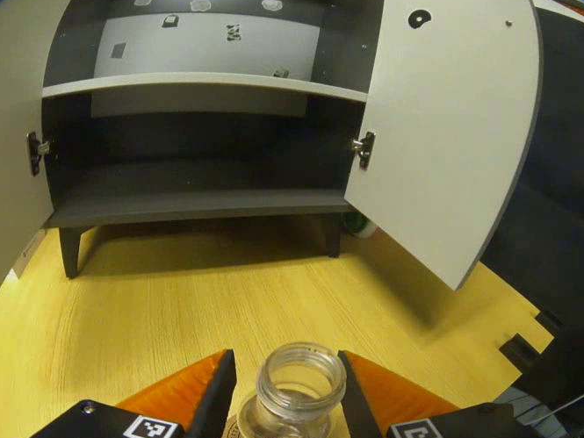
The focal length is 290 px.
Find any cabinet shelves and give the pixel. <203, 79>
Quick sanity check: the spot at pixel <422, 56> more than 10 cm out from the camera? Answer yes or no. Yes.
